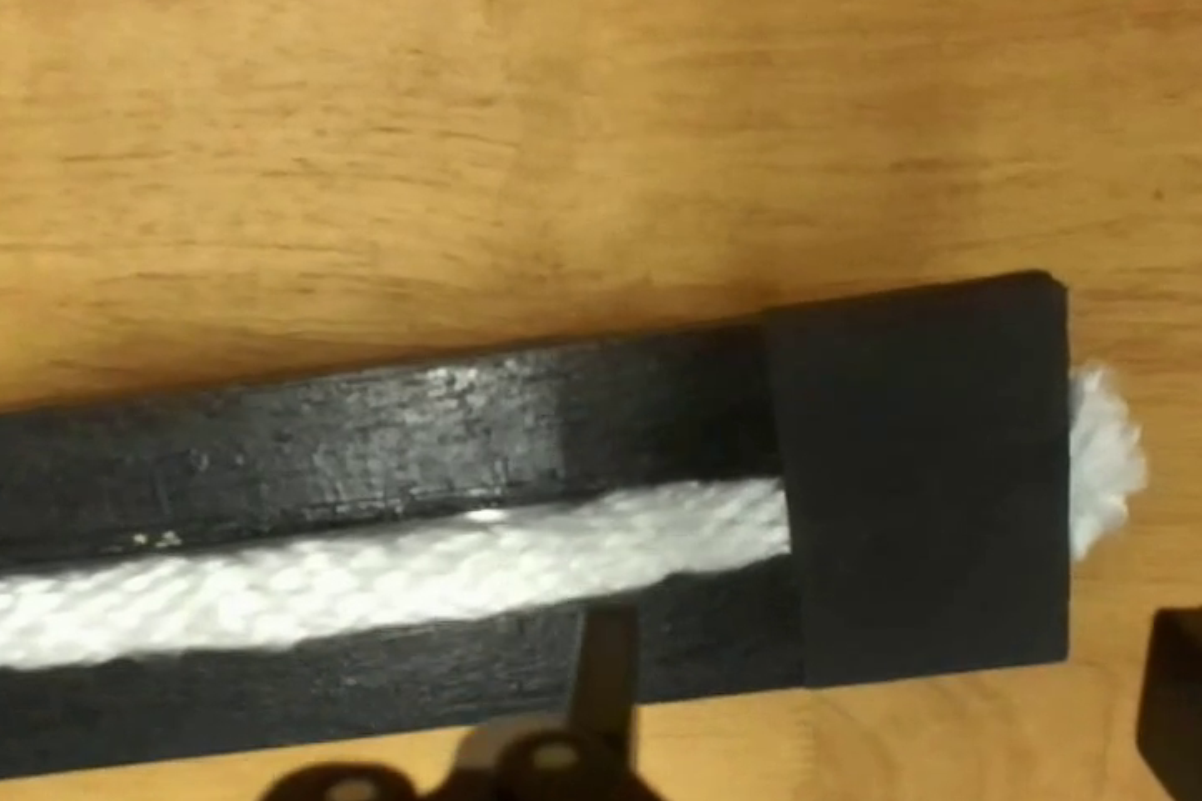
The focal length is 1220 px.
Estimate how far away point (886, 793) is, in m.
0.291
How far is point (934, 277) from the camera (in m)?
0.253
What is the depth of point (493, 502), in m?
0.212
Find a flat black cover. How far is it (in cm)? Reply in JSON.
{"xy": [924, 487], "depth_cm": 21.2}
